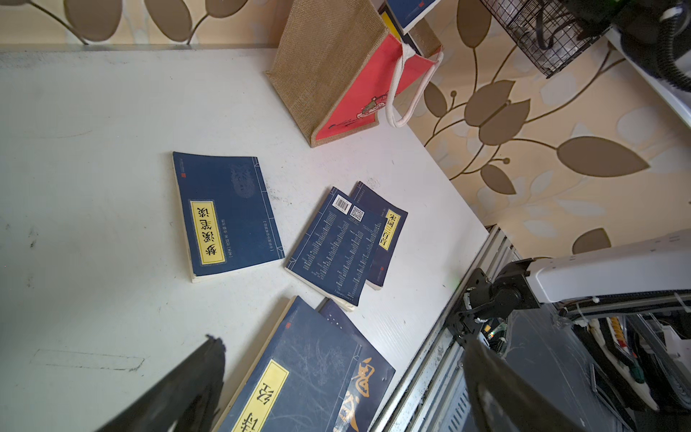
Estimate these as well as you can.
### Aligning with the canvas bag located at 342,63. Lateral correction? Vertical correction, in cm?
Left 0.4 centimeters, up 11.9 centimeters

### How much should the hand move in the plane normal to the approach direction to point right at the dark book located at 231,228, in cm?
Left 17.1 centimeters, down 9.3 centimeters

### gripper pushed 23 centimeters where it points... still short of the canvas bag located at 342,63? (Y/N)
Y

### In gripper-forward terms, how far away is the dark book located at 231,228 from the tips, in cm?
About 25.3 centimeters

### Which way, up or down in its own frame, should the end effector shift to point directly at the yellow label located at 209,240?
Down

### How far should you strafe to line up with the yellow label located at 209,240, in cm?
Left 18.9 centimeters

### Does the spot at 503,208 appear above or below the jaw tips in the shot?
Above

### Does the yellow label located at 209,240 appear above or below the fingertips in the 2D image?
Above

